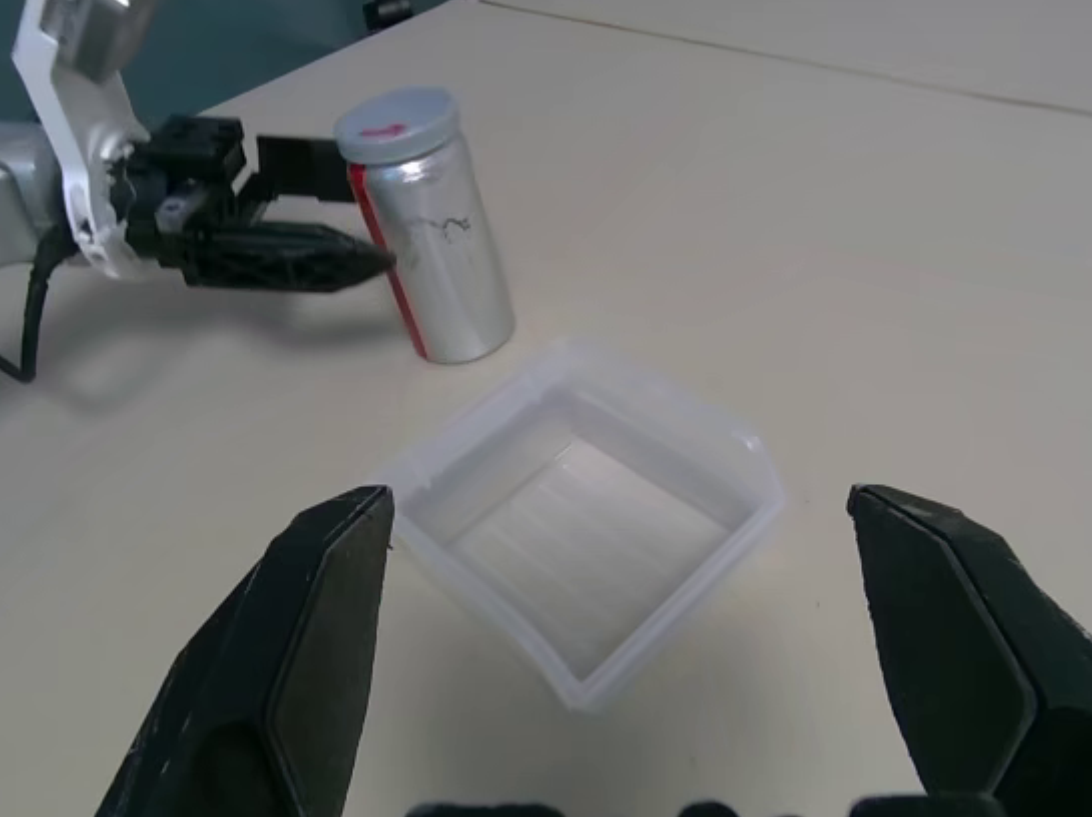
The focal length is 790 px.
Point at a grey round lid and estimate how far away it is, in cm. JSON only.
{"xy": [399, 127], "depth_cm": 31.5}
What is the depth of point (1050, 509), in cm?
25.3
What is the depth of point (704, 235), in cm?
40.7
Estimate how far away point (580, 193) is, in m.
0.47
